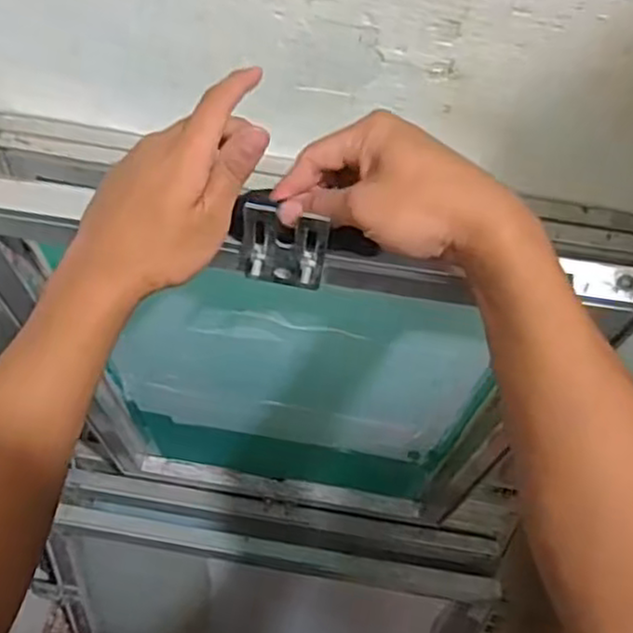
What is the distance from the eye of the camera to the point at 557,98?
2.028ft

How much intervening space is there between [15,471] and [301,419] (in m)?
0.469

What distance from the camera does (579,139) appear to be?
2.152ft

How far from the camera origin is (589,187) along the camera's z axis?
0.701 meters

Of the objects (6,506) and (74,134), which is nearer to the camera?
(6,506)

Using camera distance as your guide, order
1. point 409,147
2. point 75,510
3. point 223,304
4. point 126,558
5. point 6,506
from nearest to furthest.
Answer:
point 6,506, point 409,147, point 223,304, point 75,510, point 126,558

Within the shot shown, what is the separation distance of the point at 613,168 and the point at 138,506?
767 millimetres

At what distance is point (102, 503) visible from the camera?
104.3cm

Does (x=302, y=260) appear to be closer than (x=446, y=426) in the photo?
Yes

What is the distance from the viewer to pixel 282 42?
23.97 inches

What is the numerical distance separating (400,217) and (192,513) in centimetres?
77.6

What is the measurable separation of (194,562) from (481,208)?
1183 millimetres

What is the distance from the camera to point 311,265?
44.5cm

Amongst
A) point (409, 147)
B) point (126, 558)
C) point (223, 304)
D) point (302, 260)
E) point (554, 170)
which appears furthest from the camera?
point (126, 558)

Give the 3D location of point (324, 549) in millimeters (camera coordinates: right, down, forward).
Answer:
(12, 350, 1059)

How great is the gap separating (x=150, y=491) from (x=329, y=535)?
0.271 metres

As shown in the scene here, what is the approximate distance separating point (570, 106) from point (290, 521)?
680mm

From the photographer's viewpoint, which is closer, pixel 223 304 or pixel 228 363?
pixel 223 304

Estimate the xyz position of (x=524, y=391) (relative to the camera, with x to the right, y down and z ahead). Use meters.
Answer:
(0.102, 0.037, 0.351)

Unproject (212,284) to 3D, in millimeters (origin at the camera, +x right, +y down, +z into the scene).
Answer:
(-83, -25, 565)

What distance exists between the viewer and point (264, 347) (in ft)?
2.141

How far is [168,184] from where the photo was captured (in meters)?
0.396

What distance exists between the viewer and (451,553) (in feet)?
3.345
